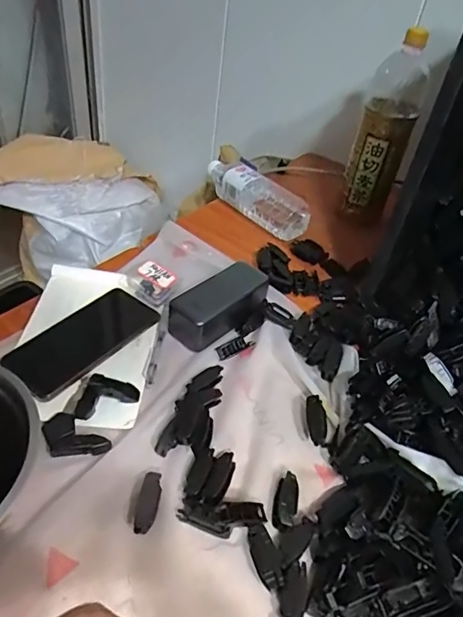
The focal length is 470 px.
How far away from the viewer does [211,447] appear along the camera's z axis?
0.448 m

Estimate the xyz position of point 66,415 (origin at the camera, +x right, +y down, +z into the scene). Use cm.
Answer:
(-16.3, 10.6, 46.4)

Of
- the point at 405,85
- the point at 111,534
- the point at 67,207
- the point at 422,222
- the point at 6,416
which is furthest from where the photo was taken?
the point at 67,207

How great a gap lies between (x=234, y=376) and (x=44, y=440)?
0.201m

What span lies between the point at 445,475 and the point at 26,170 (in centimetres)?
103.1

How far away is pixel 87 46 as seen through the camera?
1119 mm

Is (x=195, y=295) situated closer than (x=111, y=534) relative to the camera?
No

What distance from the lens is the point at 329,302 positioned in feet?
2.016

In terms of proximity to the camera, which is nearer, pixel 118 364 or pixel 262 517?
pixel 262 517

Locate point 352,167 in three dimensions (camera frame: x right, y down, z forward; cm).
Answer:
(18.9, -22.0, 73.7)

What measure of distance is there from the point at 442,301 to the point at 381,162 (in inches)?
10.32

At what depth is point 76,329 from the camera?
0.530 meters

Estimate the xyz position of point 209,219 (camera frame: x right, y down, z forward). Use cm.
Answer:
(-3.5, -14.1, 74.8)

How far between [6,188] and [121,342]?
0.745 meters

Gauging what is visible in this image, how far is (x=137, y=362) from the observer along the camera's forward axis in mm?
520

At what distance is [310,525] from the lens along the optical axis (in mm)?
407

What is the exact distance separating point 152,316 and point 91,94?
962 mm

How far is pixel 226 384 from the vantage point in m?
0.514

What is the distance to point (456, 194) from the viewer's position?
0.606m

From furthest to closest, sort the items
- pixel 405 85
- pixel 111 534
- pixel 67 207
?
pixel 67 207 → pixel 405 85 → pixel 111 534

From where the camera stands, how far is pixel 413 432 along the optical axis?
45.3 centimetres

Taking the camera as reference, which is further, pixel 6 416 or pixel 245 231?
pixel 245 231

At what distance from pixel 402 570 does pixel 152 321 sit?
0.354 meters
